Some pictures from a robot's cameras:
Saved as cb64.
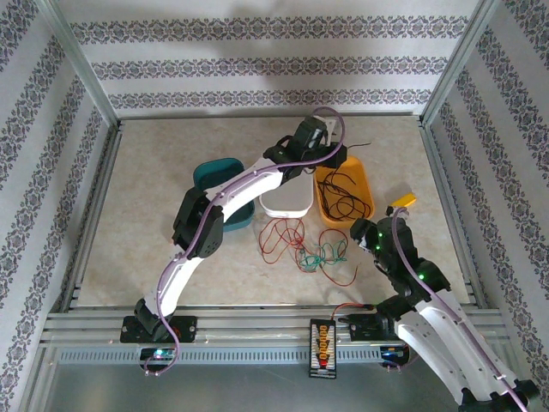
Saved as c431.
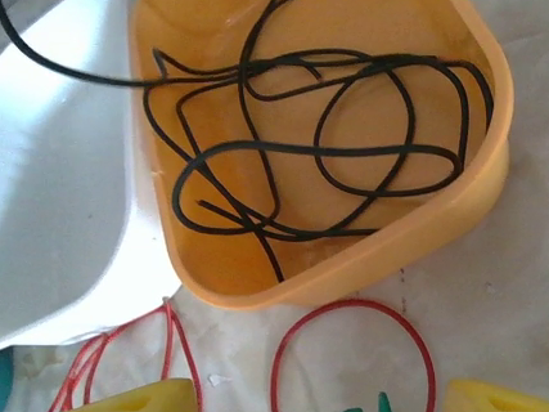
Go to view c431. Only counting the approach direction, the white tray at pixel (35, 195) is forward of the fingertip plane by 29 cm.
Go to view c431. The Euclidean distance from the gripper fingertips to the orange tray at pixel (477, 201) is 12 cm.
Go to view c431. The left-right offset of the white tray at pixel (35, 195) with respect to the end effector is 22 cm left.
